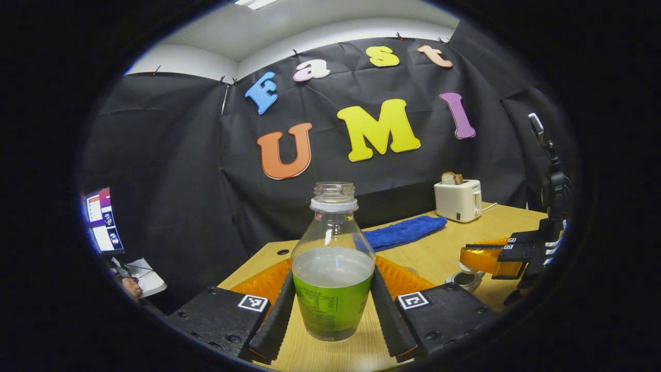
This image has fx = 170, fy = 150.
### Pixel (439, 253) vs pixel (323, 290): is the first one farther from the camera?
yes

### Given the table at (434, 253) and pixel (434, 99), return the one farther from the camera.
Farther: pixel (434, 99)

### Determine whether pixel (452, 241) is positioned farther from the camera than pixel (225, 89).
no

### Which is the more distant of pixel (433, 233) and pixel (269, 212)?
That's pixel (269, 212).

